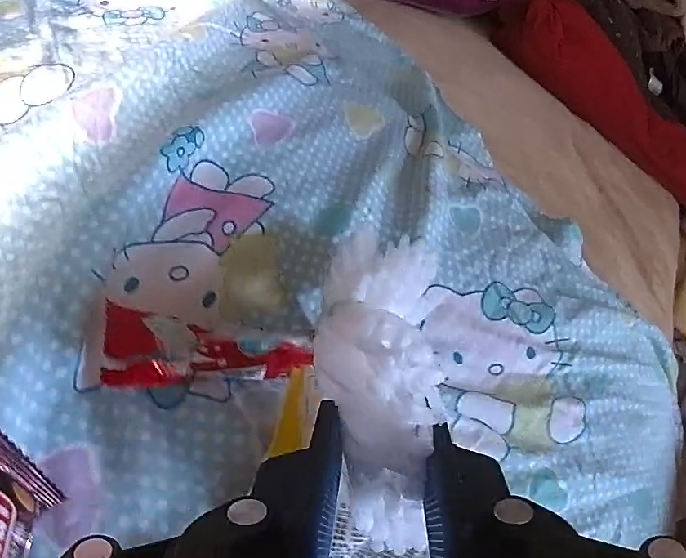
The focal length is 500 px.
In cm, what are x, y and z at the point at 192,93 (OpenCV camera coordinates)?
(-8.4, -10.2, 25.6)

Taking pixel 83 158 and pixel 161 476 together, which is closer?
pixel 161 476

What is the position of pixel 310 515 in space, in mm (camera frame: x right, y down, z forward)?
(-6, 40, 80)

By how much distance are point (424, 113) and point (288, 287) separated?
8.82 inches

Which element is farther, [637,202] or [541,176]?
[637,202]

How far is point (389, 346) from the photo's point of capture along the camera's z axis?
12.3cm

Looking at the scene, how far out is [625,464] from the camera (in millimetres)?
244

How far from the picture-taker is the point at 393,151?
0.313m

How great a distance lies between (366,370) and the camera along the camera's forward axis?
0.395 feet

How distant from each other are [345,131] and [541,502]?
239 millimetres

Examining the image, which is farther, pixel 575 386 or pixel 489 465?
pixel 575 386

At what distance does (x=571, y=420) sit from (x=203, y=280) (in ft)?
0.663

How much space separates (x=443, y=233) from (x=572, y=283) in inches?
4.04

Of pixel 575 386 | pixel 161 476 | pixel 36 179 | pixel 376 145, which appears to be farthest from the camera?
pixel 376 145

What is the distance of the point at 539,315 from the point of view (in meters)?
0.281

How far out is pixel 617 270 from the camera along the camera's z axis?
0.410 m

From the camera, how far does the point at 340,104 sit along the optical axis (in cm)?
32.3

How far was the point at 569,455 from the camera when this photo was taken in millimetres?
233

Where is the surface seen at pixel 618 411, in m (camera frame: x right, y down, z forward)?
(0.167, 0.080, 0.265)

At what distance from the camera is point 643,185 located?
2.176ft

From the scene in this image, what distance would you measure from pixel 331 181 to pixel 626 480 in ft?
0.783

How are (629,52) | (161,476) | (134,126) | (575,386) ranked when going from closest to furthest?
(161,476) → (134,126) → (575,386) → (629,52)

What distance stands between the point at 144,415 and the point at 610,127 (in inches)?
30.63
